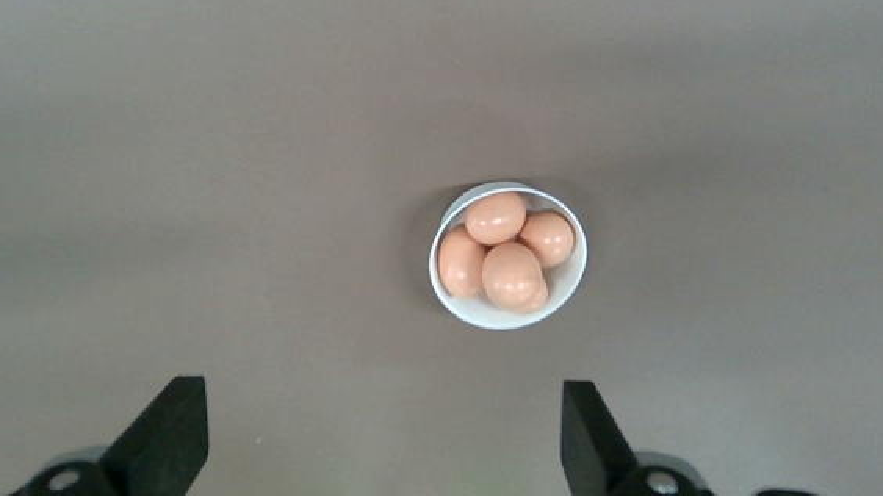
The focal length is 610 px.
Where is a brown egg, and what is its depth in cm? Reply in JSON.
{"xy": [493, 221], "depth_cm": 42.8}
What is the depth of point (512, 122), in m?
0.45
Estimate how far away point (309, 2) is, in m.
0.41
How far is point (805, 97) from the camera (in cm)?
46.4
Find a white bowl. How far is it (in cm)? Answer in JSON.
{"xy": [479, 312], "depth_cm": 46.7}
